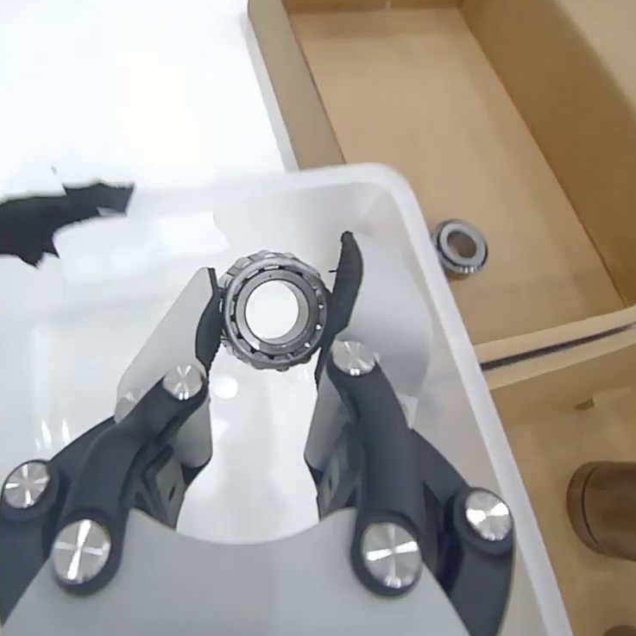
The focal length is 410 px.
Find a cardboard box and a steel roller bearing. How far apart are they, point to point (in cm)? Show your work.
Cardboard box: pixel (611, 97), depth ≈ 26.6 cm
Steel roller bearing: pixel (266, 351), depth ≈ 11.7 cm
Difference in the image plane ≈ 27.9 cm
Depth difference = 26.6 - 11.7 = 14.9 cm
Straight-line distance = √(difference in the image plane² + depth difference²) = √(27.9² + 14.9²) = 31.6 cm
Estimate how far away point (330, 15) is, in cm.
34.2
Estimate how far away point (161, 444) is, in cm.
8.0
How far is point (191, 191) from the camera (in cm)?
16.1
